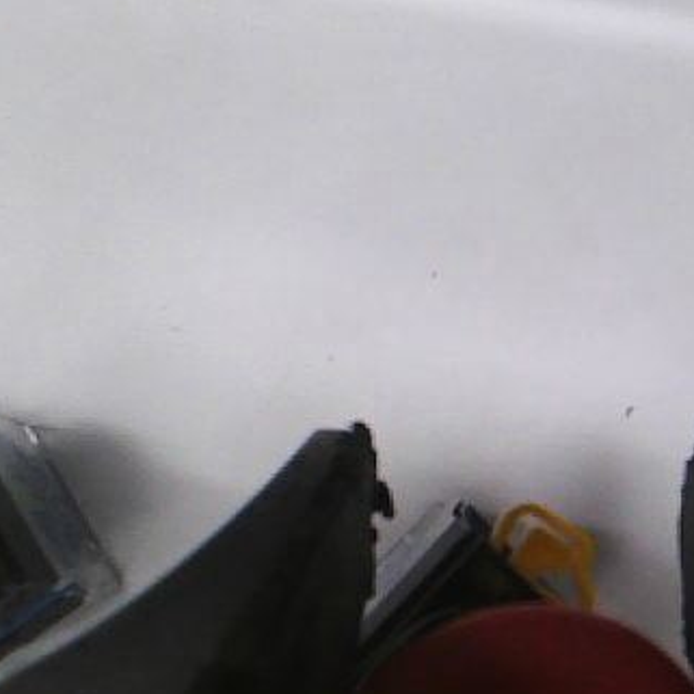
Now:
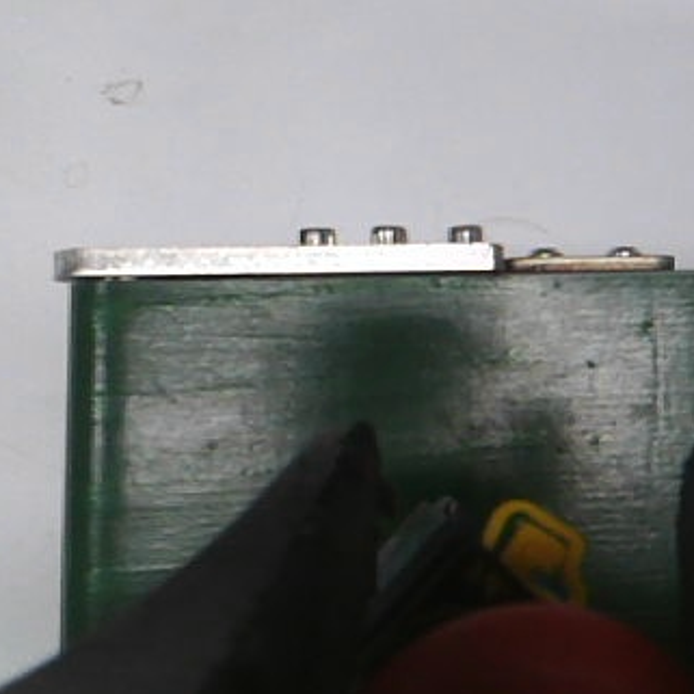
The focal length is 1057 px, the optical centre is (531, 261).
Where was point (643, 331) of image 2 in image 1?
out of view
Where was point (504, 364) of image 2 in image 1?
out of view
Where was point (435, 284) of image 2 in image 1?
out of view
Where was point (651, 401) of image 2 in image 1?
out of view
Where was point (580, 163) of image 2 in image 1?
out of view
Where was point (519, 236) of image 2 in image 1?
out of view
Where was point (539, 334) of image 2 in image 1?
out of view
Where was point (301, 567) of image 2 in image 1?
on the gripper
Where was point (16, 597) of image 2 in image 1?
out of view
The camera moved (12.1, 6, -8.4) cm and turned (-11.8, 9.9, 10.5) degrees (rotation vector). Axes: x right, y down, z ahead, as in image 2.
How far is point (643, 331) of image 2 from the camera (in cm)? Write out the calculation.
Same point in image 1: out of view, so can't triangulate
Estimated depth ~ 19.9 cm
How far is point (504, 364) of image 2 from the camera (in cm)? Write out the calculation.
Same point in image 1: out of view, so can't triangulate
Estimated depth ~ 19.5 cm
